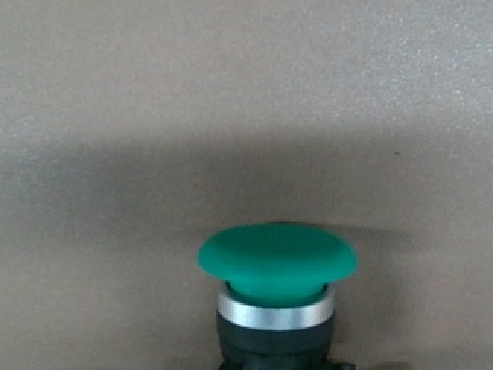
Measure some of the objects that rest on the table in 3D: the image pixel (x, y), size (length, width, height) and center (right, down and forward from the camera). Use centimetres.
1. green push button switch: [268, 265]; [3.7, 1.7, 2.2]; [0.9, 2.0, 15.0] cm

